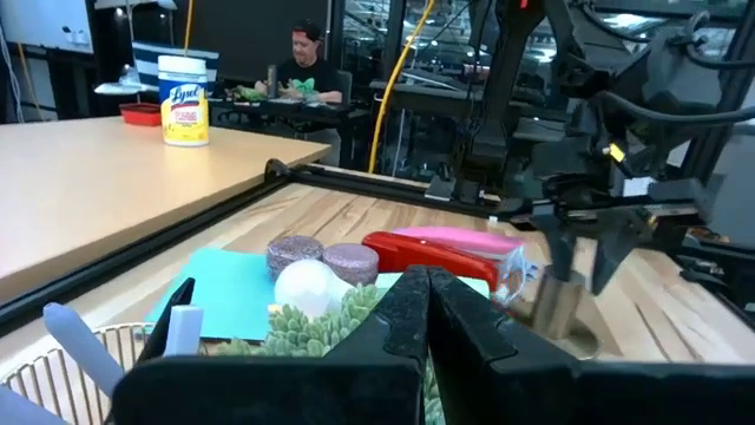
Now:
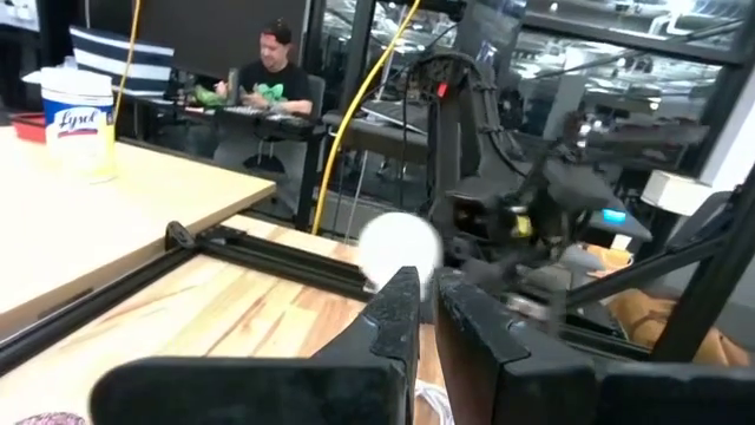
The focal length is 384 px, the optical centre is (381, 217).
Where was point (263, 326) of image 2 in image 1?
[356, 216]
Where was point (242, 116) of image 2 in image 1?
[285, 105]
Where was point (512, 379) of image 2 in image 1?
on the gripper
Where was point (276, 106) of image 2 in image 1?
[311, 97]
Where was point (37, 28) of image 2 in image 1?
[91, 51]
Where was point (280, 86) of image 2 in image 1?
[311, 80]
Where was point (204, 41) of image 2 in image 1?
[239, 47]
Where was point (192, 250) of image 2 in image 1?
[287, 179]
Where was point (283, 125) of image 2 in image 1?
[321, 110]
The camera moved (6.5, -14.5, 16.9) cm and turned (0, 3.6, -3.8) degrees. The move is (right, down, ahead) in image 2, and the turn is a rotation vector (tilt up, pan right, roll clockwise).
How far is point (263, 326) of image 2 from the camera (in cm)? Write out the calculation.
Match in image 1: (356, 216)
Lens distortion: small
With the camera's turn undone = (356, 216) rotated by (0, -3.6, 3.8) degrees = (332, 214)
Shift in y = 214 - 326 = -112 px
Pixels from centre = 214 - 217 = -3 px
Depth = (focal length · move down - pixels from centre · move ahead) / shift = (384 · (-14.5) - (-3) · 16.9) / (-112) = (-5568 - (-50.7)) / (-112) = -5517.3 / (-112) = 49.3 cm
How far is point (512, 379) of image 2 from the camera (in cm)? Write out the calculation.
Match in image 1: it moves with the camera, so can't triangulate
Depth ≈ 5.2 cm
